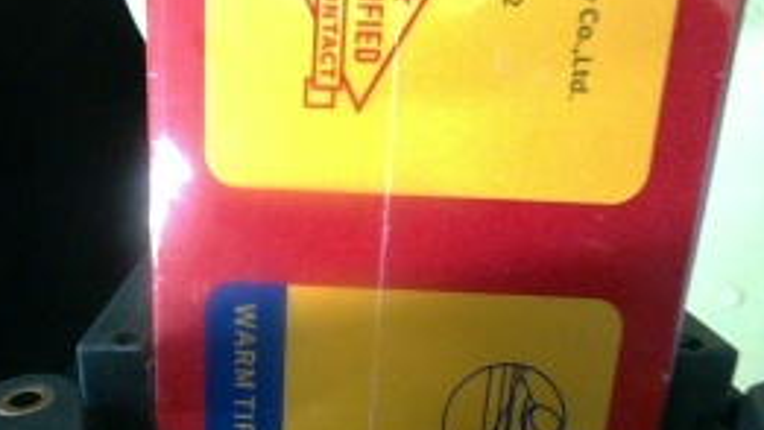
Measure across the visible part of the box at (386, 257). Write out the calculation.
Physical span ~ 5.4 cm
Endpoints: (153, 257), (689, 257)
Span in the image = 689 - 153 = 536 px
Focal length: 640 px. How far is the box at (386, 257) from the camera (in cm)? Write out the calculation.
Distance = focal length * physical span / span in the image = 640 * 5.4 / 536 = 6.4 cm
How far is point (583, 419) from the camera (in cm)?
6.9
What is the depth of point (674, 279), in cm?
6.4
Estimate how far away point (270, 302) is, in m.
0.07
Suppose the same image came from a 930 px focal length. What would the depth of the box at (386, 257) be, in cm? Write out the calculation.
Distance = focal length * physical span / span in the image = 930 * 5.4 / 536 = 9.4 cm
